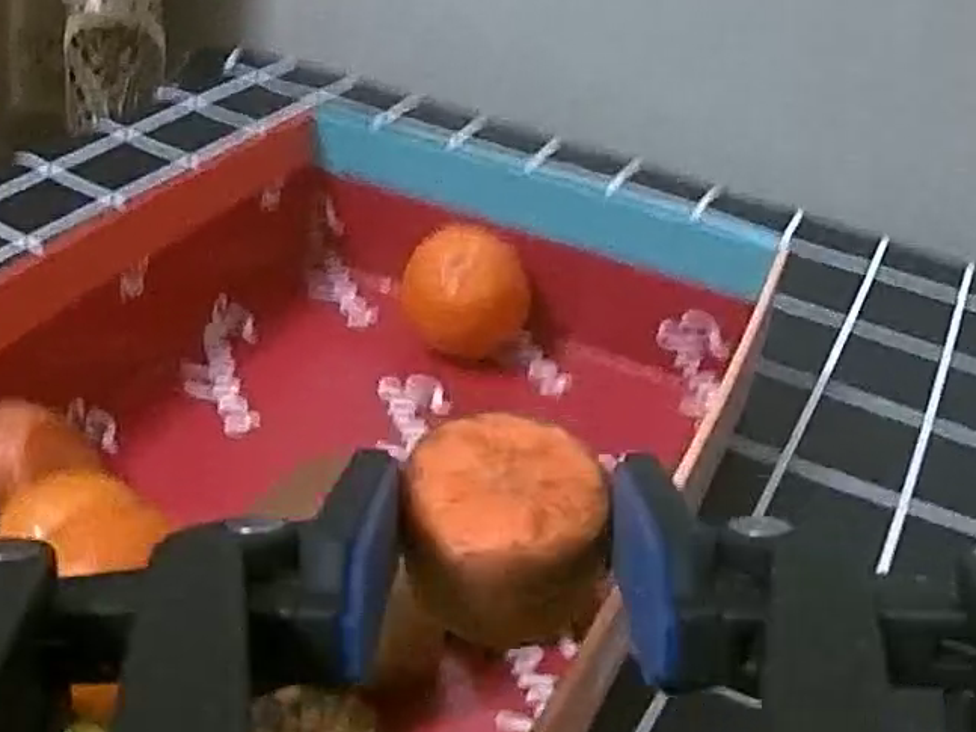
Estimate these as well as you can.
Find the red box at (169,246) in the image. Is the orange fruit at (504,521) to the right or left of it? right
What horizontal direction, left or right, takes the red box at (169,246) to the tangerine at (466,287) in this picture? right
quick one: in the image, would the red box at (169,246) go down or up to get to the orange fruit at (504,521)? down
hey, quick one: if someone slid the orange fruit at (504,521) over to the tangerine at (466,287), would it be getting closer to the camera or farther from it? farther
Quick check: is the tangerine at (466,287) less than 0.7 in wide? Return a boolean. False
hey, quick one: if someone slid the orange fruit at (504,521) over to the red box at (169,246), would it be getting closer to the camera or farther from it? farther
